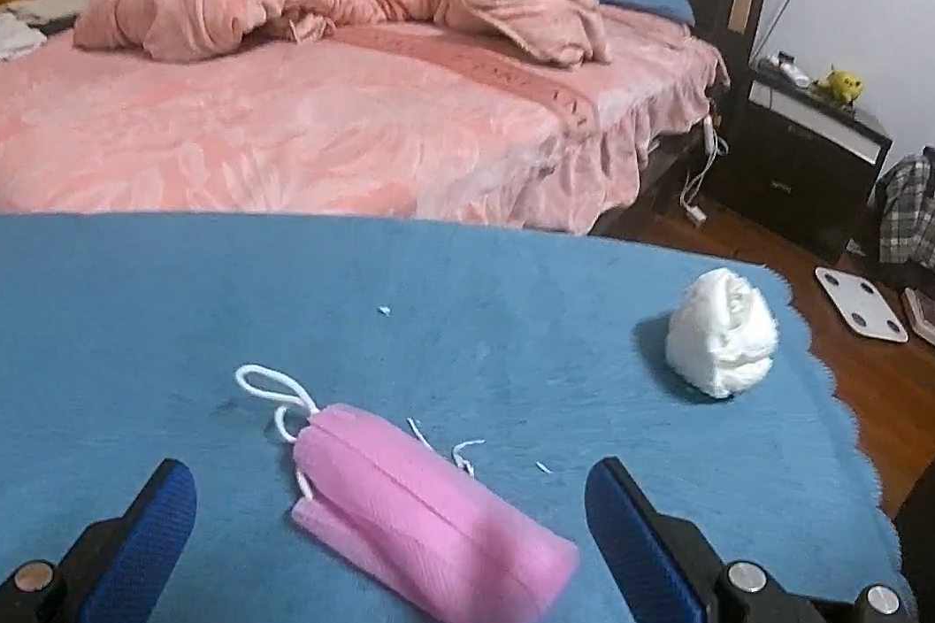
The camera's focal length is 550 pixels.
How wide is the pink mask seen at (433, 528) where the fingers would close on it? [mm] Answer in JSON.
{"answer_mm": 43}
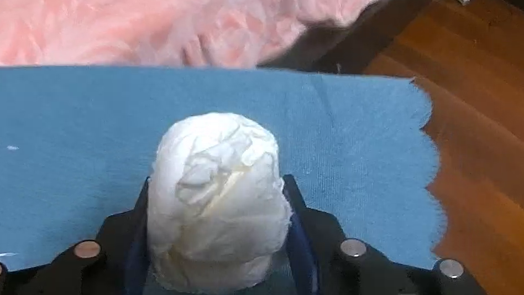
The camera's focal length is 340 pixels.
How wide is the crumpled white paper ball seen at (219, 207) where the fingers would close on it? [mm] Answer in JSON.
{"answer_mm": 41}
